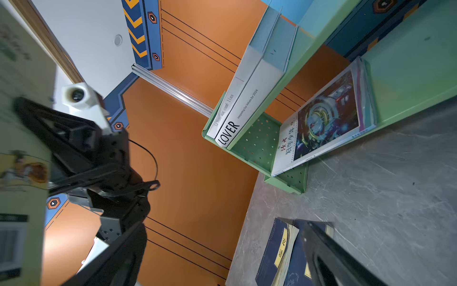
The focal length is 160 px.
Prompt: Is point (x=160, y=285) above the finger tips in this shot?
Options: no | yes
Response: no

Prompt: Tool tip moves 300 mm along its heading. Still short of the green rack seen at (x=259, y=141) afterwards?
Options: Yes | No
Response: Yes

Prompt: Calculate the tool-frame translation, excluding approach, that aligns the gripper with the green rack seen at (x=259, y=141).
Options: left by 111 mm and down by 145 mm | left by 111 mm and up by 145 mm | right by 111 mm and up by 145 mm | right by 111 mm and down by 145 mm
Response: right by 111 mm and down by 145 mm

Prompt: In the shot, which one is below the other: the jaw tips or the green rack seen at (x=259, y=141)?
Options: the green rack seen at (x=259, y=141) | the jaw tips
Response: the jaw tips

